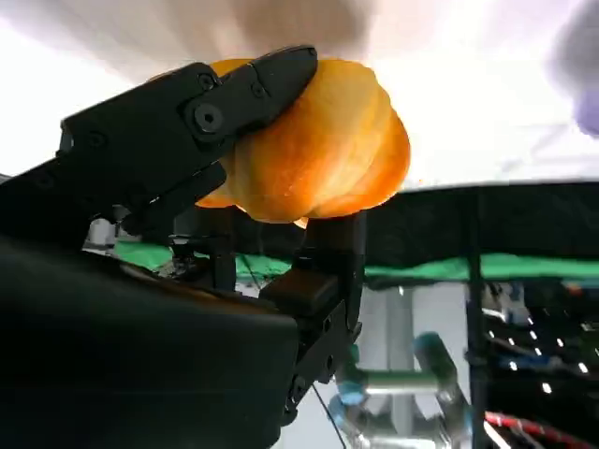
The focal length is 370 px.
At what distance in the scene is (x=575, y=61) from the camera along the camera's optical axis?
6.95 inches

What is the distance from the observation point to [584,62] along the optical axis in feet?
0.579

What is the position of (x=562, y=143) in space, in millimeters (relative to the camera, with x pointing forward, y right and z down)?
(272, 197, -63)

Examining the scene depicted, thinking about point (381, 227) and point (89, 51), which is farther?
point (381, 227)

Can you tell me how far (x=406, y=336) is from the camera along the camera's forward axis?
1.561 meters

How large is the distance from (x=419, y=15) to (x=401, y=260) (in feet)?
2.102

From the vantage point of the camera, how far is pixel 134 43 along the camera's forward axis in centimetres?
18.2

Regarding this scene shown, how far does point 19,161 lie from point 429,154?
1.302ft

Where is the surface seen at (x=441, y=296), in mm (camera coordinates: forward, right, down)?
(1496, 578, 283)

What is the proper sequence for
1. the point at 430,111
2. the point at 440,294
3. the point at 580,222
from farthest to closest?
1. the point at 440,294
2. the point at 580,222
3. the point at 430,111

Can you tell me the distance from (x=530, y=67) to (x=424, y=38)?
65 mm

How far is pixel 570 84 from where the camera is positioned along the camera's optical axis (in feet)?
0.638

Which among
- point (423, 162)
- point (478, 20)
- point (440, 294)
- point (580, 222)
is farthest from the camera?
point (440, 294)

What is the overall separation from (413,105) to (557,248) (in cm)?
67.0

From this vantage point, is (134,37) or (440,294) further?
(440,294)

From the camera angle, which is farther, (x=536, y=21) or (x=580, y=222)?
(x=580, y=222)

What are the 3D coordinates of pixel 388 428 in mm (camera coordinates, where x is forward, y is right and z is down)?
(1487, 364, 823)

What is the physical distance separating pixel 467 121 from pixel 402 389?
122.1cm

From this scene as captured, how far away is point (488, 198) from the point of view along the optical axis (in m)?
0.745

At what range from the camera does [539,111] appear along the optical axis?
229 mm

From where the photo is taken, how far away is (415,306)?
1562 mm

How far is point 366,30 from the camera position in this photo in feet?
0.517

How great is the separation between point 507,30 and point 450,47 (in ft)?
0.075
